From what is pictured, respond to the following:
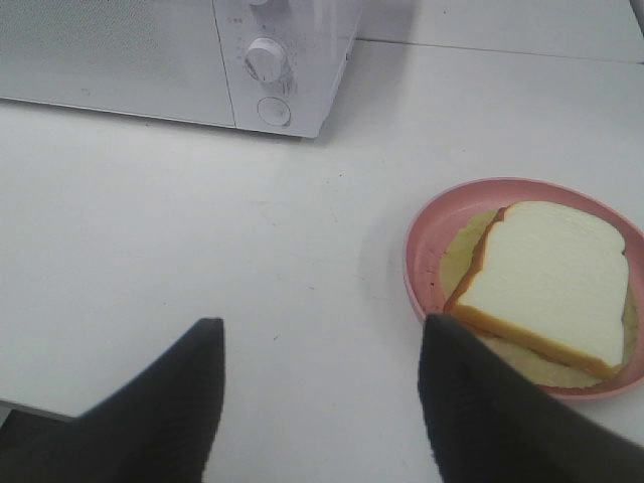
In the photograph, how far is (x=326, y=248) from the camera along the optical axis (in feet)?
1.508

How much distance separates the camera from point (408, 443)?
0.344 m

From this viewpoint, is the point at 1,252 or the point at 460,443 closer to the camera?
the point at 460,443

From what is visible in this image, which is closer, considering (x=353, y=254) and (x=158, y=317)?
(x=158, y=317)

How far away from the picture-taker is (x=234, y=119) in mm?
543

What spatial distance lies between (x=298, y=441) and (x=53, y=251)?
284mm

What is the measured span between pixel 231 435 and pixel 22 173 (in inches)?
14.56

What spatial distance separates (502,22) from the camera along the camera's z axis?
74.0 centimetres

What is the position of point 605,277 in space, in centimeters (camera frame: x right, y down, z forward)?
(20.6, 3.9, 37.0)

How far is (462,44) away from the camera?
0.699 meters

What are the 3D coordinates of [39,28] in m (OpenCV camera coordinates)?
(-0.285, -0.196, 0.512)

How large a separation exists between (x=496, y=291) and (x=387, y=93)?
0.336 m

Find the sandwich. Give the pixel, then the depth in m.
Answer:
(542,292), 0.363 m

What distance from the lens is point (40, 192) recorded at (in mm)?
513

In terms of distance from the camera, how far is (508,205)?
426 millimetres

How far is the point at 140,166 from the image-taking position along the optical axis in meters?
0.537

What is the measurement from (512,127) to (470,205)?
0.530ft

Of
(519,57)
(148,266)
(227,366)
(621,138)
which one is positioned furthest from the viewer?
(519,57)
